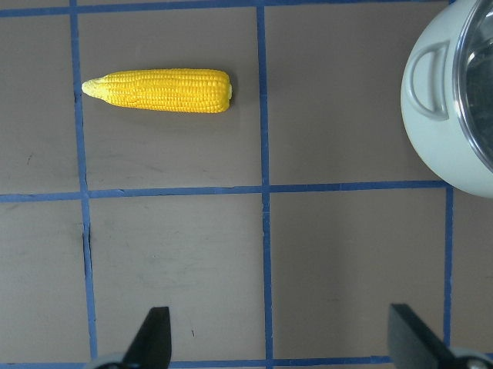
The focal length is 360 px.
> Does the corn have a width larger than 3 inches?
no
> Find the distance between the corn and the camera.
approx. 16.4 inches
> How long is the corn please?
approx. 7.2 inches
